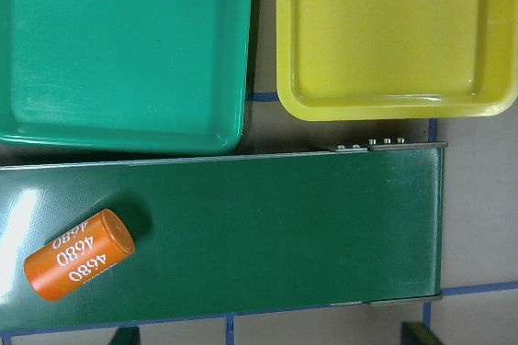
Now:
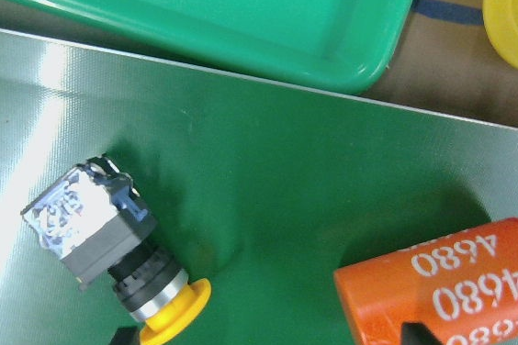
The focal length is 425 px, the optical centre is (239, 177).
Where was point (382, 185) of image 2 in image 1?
[244, 194]
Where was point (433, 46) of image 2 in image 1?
[267, 116]
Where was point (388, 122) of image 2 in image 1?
[238, 165]
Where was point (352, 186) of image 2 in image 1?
[230, 198]
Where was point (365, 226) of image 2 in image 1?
[241, 215]
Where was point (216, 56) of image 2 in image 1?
[154, 148]
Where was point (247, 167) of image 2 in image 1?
[178, 200]
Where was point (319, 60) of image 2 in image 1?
[208, 136]
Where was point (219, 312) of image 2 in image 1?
[182, 274]
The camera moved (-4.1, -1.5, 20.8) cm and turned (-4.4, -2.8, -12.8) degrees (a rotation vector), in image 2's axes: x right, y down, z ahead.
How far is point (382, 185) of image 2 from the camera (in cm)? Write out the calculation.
Match in image 1: (244, 194)
Lens distortion: small
With the camera's turn undone = (244, 194) rotated by (4.4, 2.8, 12.8) degrees = (264, 165)
Disparity in x = 264 − 382 = -118 px
Pixels from centre = 264 − 239 = 25 px
Depth = (focal length × move right − pixels from centre × move ahead) / disparity = (425 × (-4.1) − 25 × 20.8) / (-118) = (-1742.5 − 520) / (-118) = -2262.5 / (-118) = 19.2 cm
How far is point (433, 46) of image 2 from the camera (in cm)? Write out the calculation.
Match in image 1: (267, 116)
Lens distortion: small
With the camera's turn undone = (267, 116) rotated by (4.4, 2.8, 12.8) degrees = (305, 92)
Disparity in x = 305 − 433 = -128 px
Pixels from centre = 305 − 239 = 66 px
Depth = (focal length × move right − pixels from centre × move ahead) / disparity = (425 × (-4.1) − 66 × 20.8) / (-128) = (-1742.5 − 1372.8) / (-128) = -3115.3 / (-128) = 24.3 cm
